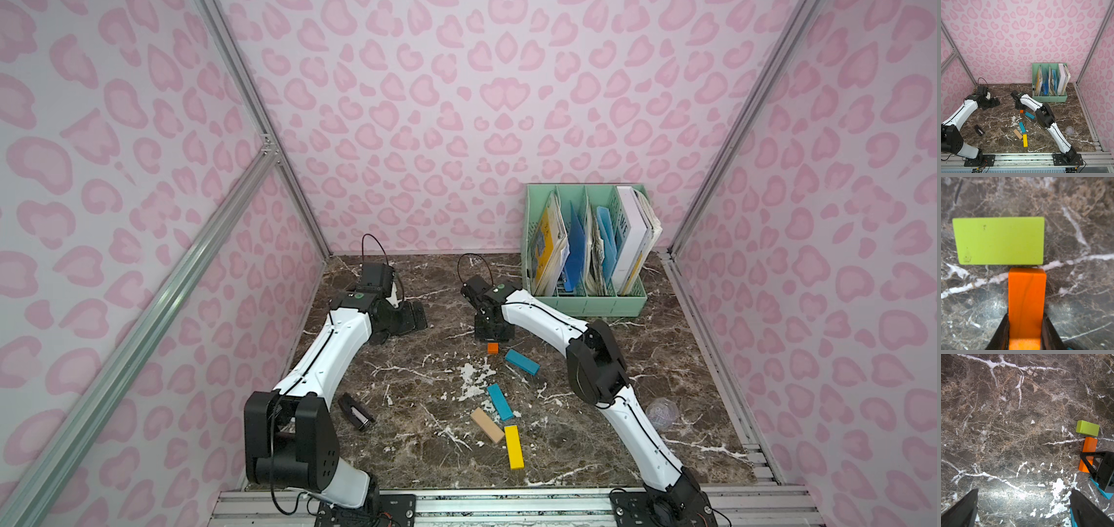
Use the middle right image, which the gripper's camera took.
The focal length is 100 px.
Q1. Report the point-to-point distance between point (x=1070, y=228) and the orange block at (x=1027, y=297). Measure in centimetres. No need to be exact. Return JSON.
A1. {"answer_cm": 6}

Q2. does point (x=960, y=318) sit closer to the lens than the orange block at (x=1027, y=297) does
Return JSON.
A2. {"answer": false}

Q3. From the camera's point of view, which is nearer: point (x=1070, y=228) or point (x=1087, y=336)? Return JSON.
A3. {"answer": "point (x=1070, y=228)"}

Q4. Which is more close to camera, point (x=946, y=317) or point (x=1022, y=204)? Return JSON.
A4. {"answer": "point (x=1022, y=204)"}

